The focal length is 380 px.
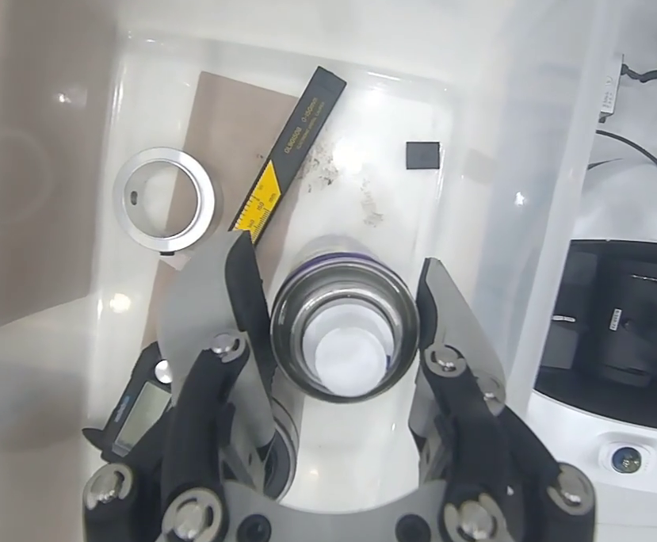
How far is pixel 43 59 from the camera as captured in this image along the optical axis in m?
0.138

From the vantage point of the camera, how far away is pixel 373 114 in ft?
0.619

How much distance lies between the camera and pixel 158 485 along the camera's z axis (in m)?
0.075

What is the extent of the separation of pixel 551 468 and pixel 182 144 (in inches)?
7.72

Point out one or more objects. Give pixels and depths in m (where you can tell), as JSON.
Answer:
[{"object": "digital caliper", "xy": [297, 147], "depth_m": 0.184}, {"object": "small black square", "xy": [422, 154], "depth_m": 0.190}, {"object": "metal ring", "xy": [166, 202]}, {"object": "blue spray can", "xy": [342, 343], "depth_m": 0.100}]

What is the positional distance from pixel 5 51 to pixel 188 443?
0.474 ft

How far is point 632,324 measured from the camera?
0.658m

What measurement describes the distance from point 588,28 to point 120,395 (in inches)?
10.19

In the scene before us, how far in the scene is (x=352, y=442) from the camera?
0.215 metres

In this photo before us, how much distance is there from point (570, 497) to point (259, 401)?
7.0 centimetres

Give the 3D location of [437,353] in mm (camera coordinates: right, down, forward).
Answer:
(28, 21, 95)

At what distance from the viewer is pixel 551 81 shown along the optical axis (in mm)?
115

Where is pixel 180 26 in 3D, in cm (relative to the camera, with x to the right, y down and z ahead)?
(-7.2, -11.9, 17.9)

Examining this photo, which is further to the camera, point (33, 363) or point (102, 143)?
point (102, 143)

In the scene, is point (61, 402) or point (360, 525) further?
point (61, 402)

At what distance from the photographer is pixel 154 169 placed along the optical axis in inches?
7.21

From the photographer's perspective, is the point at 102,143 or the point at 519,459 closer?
the point at 519,459

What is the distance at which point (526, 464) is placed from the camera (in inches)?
2.96
